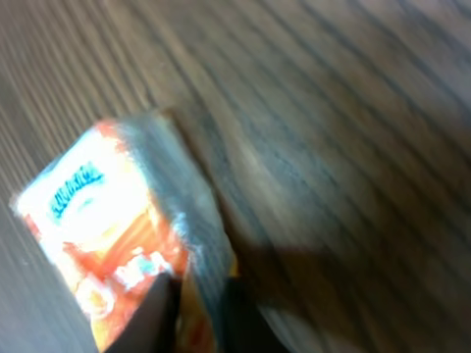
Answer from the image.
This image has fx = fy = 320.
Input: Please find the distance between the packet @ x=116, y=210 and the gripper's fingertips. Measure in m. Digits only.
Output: 0.036
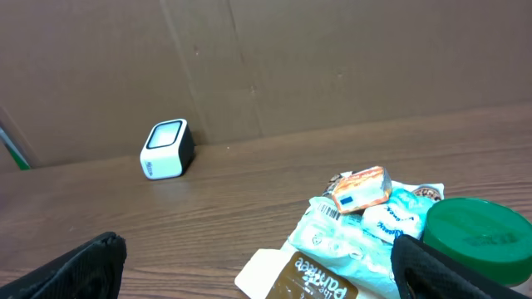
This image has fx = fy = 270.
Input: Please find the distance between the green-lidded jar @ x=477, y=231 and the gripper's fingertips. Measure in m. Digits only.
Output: 0.186
